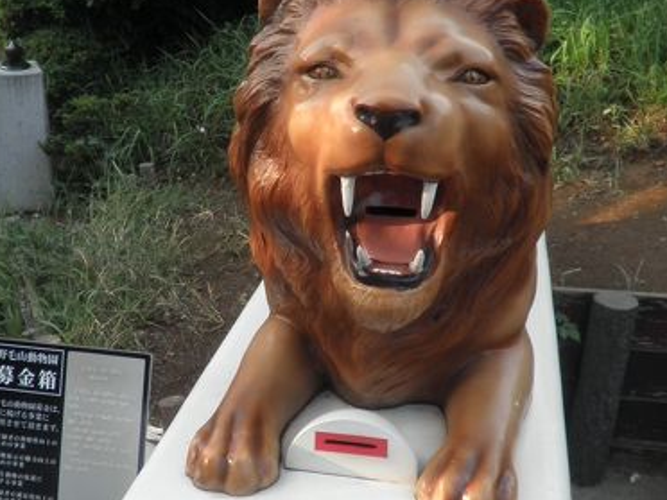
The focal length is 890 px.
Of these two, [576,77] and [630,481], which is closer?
[630,481]

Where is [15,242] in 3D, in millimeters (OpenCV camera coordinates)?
(-1614, -36, 4472)

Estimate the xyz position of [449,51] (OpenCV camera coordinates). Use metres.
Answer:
(0.20, -0.35, 1.59)

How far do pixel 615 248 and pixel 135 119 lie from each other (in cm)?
298

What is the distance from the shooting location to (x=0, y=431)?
7.15ft

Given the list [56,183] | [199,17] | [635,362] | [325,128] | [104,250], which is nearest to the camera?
[325,128]

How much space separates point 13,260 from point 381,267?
10.5 feet

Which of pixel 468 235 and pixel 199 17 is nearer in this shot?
pixel 468 235

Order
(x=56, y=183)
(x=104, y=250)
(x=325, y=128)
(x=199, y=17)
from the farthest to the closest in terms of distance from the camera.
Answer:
(x=199, y=17) → (x=56, y=183) → (x=104, y=250) → (x=325, y=128)

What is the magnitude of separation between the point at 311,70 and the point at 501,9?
391 millimetres

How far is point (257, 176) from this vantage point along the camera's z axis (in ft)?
5.83

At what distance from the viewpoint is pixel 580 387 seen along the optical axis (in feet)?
11.0

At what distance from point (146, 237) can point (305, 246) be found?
2.70 metres

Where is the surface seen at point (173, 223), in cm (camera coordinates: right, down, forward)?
(-84, -14, 463)

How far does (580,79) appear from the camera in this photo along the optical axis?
4.91 m

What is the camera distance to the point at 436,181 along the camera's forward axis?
1553mm

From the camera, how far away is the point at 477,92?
1609 millimetres

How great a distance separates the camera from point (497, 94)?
5.38 feet

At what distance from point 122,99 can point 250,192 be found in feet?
13.0

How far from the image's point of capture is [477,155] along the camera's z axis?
1597 millimetres

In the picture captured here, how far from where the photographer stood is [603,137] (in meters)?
4.87

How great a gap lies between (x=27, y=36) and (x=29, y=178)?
150 cm

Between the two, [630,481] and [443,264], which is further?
[630,481]
